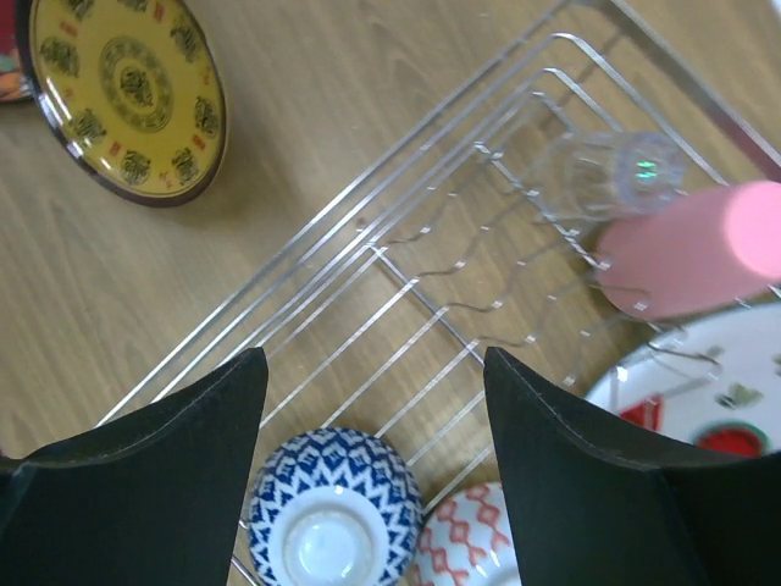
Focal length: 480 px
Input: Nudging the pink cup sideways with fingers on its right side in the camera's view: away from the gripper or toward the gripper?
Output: toward the gripper
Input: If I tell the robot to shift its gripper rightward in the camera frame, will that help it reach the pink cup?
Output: yes
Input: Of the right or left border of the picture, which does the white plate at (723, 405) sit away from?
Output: left
